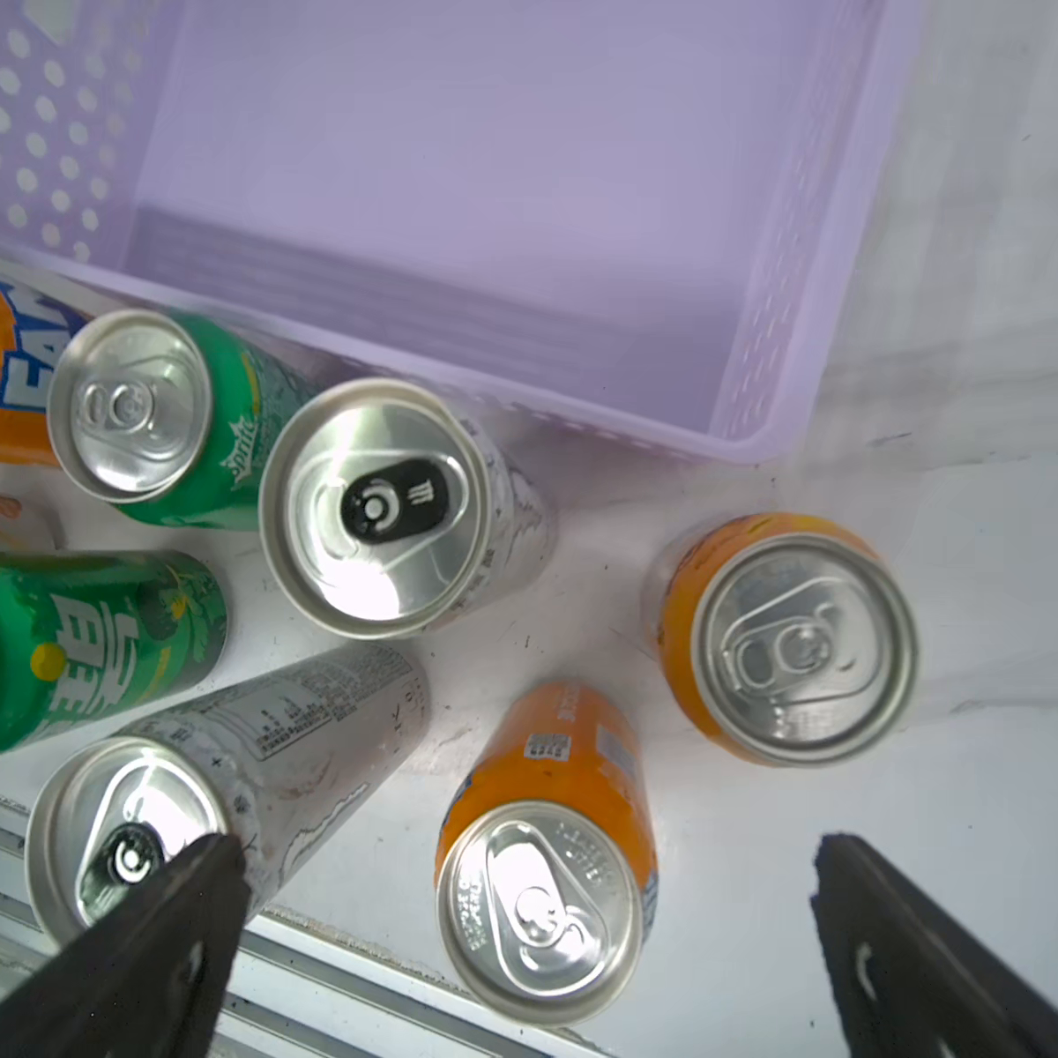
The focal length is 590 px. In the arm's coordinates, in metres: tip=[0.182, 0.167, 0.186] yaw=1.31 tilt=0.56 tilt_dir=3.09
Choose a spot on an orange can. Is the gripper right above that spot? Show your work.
Orange can: pixel (543, 853)
Where the gripper would land: (571, 726)
Gap right in the picture ≈ -0.005 m
Gap up in the picture ≈ -0.022 m
Picture right, in the arm's axes = (cos(yaw), sin(yaw)) = (cos(1.31), sin(1.31)) = (0.258, 0.966)
Picture up, in the arm's axes = (-sin(yaw), cos(yaw)) = (-0.966, 0.258)
Move = gap right × picture right + gap up × picture up = -0.005 × (0.258, 0.966) + (-0.022) × (-0.966, 0.258) = (0.020, -0.011) m
Goal = tip + move = (0.182, 0.167) + (0.020, -0.011) = (0.202, 0.156) m
Length of the move = √(0.020² + (-0.011)²) = 0.023 m
Lined up (within 0.02 m)? 0.023 ≥ 0.02, so no
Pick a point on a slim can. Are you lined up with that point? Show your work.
Slim can: pixel (266, 758)
Where the gripper would land: (571, 726)
Gap right in the picture ≈ -0.076 m
Gap up in the picture ≈ -0.001 m
Picture right, in the arm's axes = (cos(yaw), sin(yaw)) = (cos(1.31), sin(1.31)) = (0.258, 0.966)
Picture up, in the arm's axes = (-sin(yaw), cos(yaw)) = (-0.966, 0.258)
Move = gap right × picture right + gap up × picture up = -0.076 × (0.258, 0.966) + (-0.001) × (-0.966, 0.258) = (-0.019, -0.074) m
Goal = tip + move = (0.182, 0.167) + (-0.019, -0.074) = (0.163, 0.093) m
Length of the move = √((-0.019)² + (-0.074)²) = 0.076 m
Lined up (within 0.02 m)? 0.076 ≥ 0.02, so no
